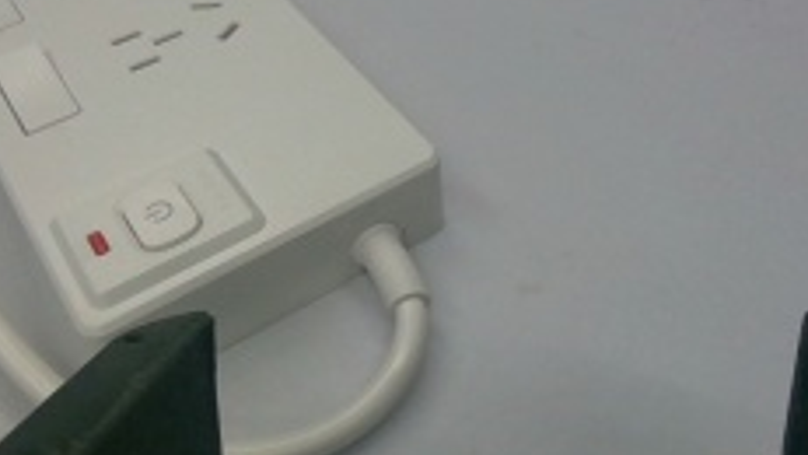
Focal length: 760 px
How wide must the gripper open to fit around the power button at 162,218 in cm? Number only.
1.1
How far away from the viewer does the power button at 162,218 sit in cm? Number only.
15.8
